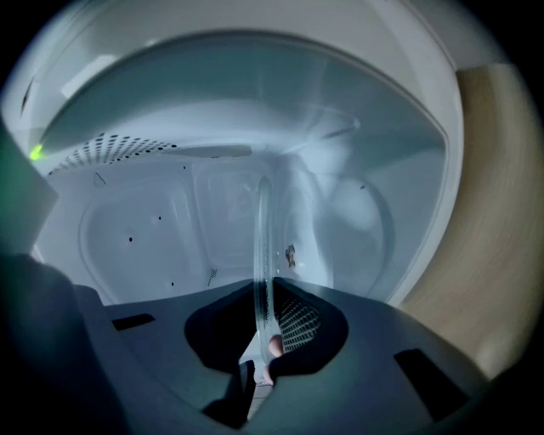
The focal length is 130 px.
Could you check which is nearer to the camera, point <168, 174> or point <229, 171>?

Point <168, 174>, it seems.

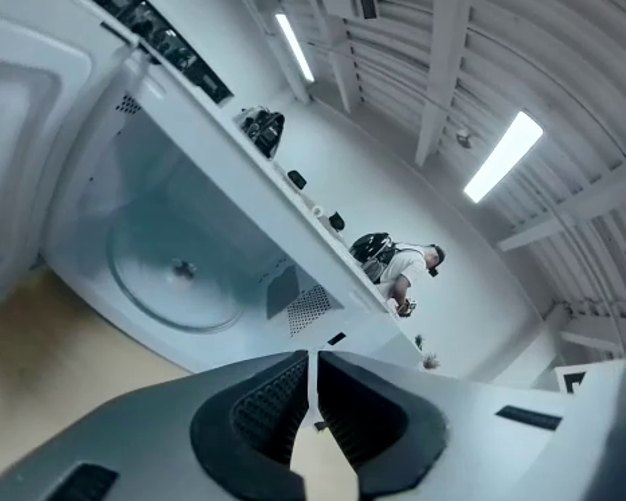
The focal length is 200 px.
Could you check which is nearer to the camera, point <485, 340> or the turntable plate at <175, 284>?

The turntable plate at <175, 284>, it seems.

